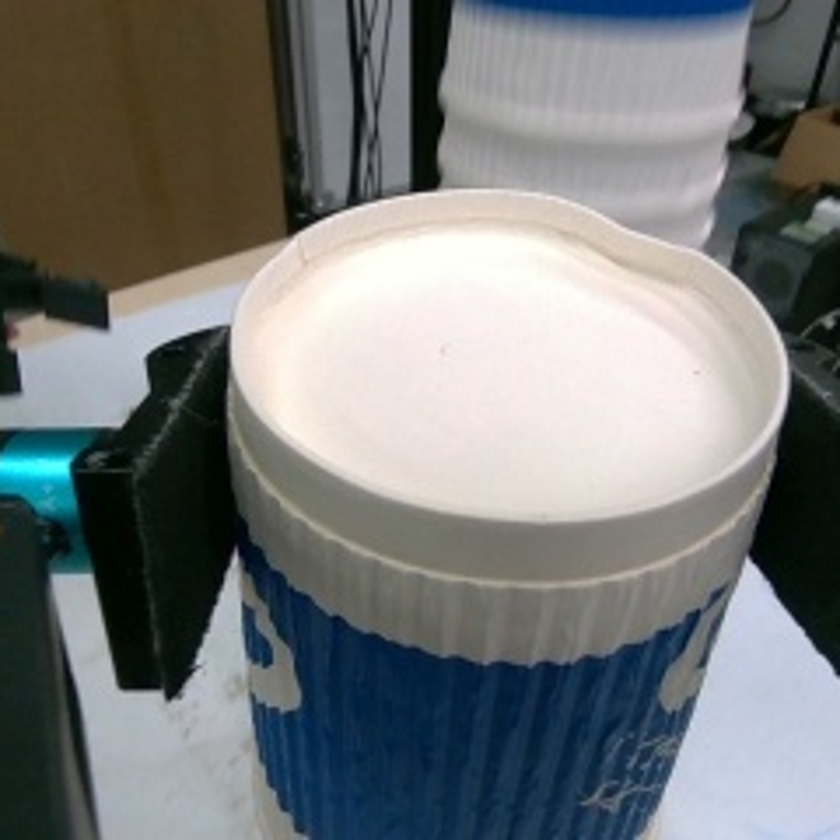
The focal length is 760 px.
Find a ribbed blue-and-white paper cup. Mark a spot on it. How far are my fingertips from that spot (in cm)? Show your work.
Where the fingertips would meet: pixel (480, 463), depth ~ 11.2 cm
Ribbed blue-and-white paper cup: pixel (509, 362), depth ~ 8.4 cm
Forward = object depth - fingertip depth = 8.4 - 11.2 = -2.8 cm
Right of the fingertips ~ 0.1 cm
Down from the fingertips ~ -1.3 cm
Total distance = sqrt(forward**2 + right**2 + down**2) = sqrt((-2.8)**2 + 0.1**2 + (-1.3)**2) = 3.1 cm
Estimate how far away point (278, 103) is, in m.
2.091
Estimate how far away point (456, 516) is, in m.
0.064
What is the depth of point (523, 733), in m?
0.077
